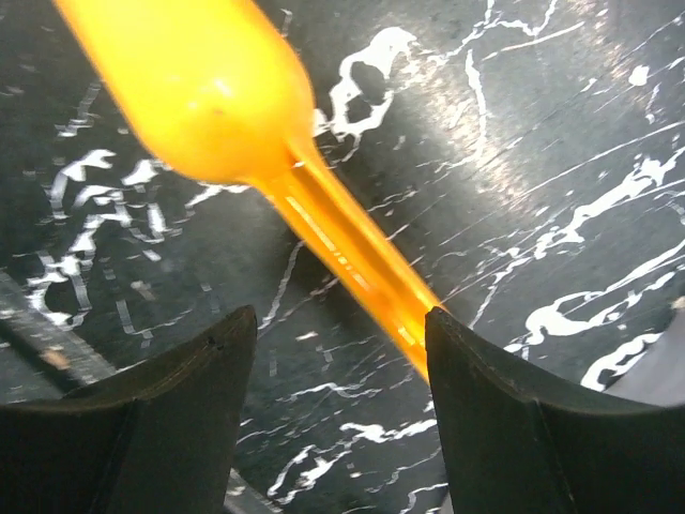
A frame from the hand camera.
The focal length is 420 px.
point (647, 317) depth (from camera) ... 18.2 cm.
point (657, 33) camera distance ... 14.6 cm.
distance camera to point (380, 479) ... 22.2 cm.
point (657, 33) to point (239, 259) dist ... 17.9 cm.
depth of point (457, 47) ... 15.1 cm.
point (457, 47) ↔ point (527, 71) distance ... 2.7 cm.
